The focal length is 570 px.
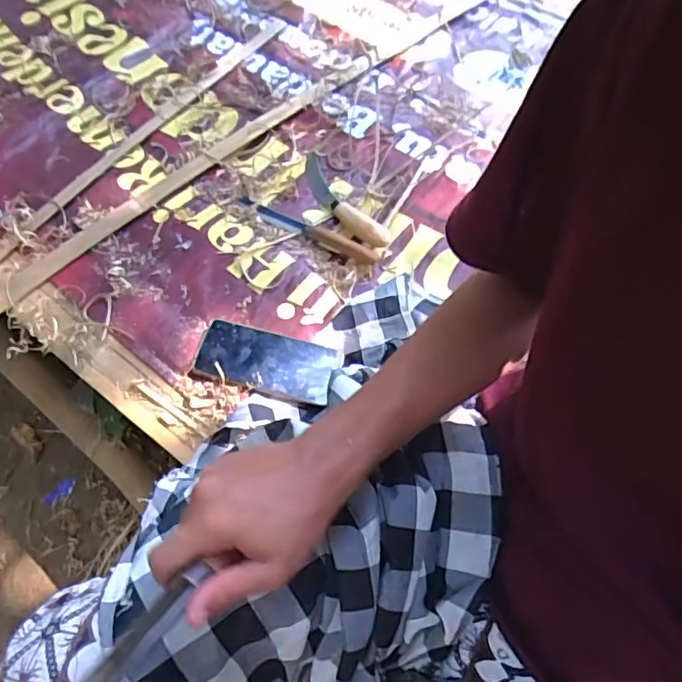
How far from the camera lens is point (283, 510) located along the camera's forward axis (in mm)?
328

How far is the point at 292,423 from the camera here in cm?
49.4

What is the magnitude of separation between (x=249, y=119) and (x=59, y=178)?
0.977 feet

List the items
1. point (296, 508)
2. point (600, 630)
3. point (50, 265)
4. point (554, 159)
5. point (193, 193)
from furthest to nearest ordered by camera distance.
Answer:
point (193, 193), point (50, 265), point (600, 630), point (296, 508), point (554, 159)

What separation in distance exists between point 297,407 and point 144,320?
227 millimetres

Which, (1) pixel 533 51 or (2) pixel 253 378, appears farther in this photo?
(1) pixel 533 51

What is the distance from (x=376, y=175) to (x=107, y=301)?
1.323 feet

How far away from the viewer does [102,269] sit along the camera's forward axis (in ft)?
2.344

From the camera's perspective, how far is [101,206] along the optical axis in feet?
2.492

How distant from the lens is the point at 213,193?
2.601ft

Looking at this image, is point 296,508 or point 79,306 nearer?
point 296,508

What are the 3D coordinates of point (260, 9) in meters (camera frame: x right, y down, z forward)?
(-0.151, -0.595, 1.030)

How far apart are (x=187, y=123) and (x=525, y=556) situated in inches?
29.63

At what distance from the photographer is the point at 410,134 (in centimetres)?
84.0

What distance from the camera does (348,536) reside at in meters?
0.392

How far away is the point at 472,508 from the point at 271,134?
2.077 feet

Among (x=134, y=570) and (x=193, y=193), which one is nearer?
(x=134, y=570)

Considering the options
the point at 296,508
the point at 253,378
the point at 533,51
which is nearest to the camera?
the point at 296,508

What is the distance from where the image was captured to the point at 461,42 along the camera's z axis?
98.6cm

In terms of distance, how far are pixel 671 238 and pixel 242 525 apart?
246mm

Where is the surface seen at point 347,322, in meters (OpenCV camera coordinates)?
(0.004, -0.021, 0.688)

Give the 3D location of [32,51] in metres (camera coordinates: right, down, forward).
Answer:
(-0.528, -0.493, 0.920)

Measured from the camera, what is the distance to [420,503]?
404 mm
